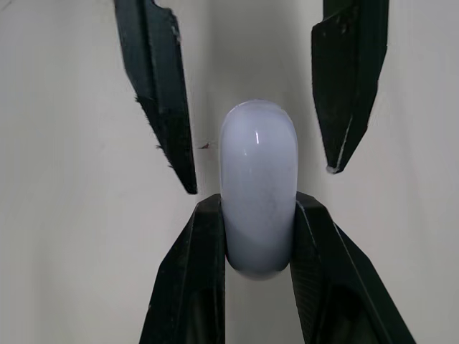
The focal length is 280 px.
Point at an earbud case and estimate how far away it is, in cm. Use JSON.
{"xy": [258, 157], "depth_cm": 7.1}
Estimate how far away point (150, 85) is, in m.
0.072
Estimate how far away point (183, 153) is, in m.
0.079
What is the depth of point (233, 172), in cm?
7.4
